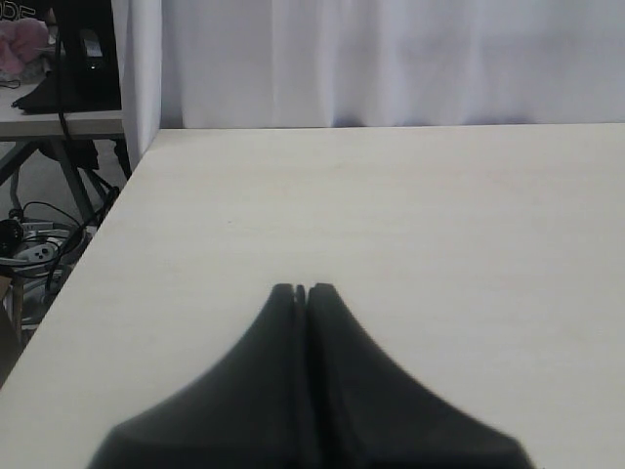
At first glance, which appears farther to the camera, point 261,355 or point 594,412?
point 594,412

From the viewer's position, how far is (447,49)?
2.019ft

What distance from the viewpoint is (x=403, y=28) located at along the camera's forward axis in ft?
1.98

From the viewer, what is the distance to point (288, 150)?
620 millimetres

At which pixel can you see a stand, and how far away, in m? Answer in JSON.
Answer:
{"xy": [39, 245], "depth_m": 1.252}

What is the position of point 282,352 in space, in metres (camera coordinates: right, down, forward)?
(-0.005, 0.024, 0.083)

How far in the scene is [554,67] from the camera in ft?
2.04

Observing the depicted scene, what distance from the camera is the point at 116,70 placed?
0.74 metres

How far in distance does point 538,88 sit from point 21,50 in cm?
89.3

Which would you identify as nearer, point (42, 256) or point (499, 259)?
point (499, 259)

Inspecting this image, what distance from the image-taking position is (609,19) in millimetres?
590

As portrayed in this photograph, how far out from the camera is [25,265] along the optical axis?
1.18m

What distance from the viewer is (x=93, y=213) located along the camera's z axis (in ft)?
3.48

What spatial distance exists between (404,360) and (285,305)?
263mm

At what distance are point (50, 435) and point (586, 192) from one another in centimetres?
52.0

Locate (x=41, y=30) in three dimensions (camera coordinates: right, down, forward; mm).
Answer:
(-518, -350, 935)

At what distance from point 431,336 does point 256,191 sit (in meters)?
0.27

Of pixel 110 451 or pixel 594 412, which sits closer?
pixel 110 451
